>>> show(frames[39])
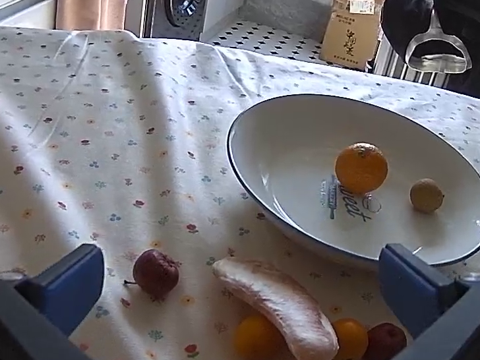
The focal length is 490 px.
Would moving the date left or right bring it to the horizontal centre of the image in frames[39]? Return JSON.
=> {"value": "left"}
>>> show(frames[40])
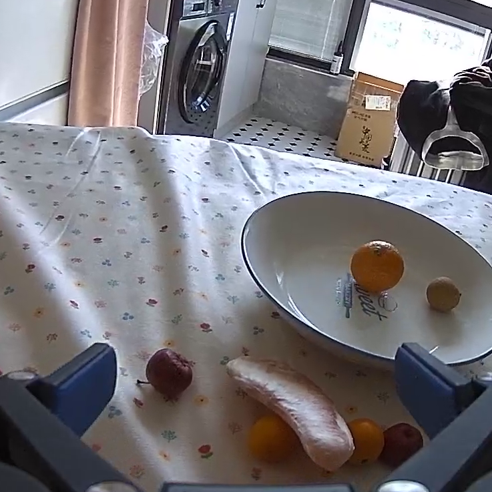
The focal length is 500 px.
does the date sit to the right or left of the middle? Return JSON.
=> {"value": "right"}
